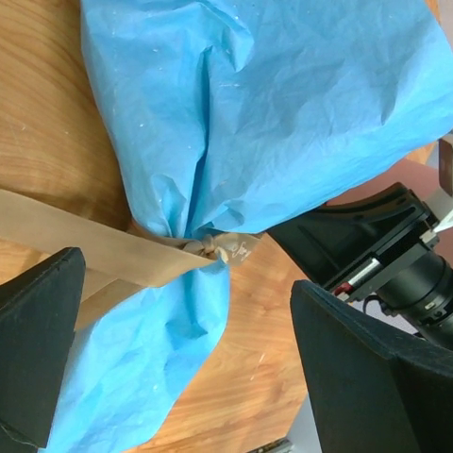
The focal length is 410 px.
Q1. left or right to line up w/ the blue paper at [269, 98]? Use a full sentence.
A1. To line up with the blue paper at [269, 98], the gripper must shift right.

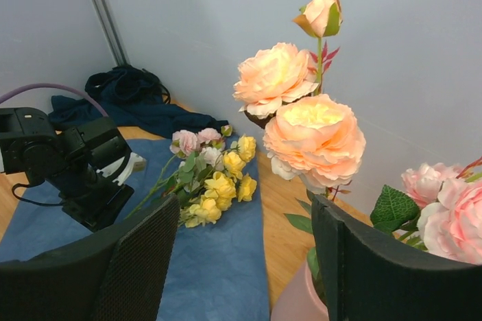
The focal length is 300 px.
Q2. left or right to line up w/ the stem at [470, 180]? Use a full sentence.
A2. To line up with the stem at [470, 180], the gripper must shift right.

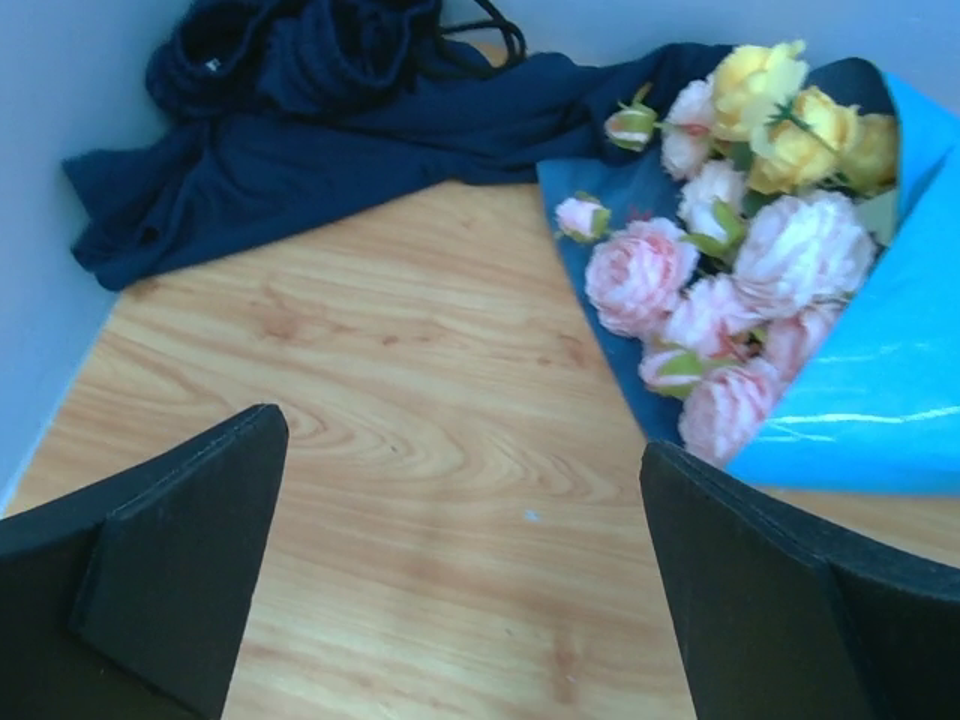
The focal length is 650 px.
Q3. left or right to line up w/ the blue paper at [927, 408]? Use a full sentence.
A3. To line up with the blue paper at [927, 408], the gripper must shift right.

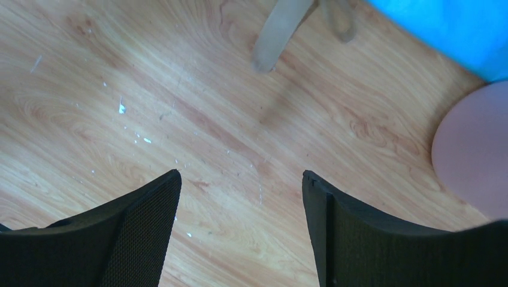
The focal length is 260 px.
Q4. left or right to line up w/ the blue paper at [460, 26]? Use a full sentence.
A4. To line up with the blue paper at [460, 26], the gripper must shift right.

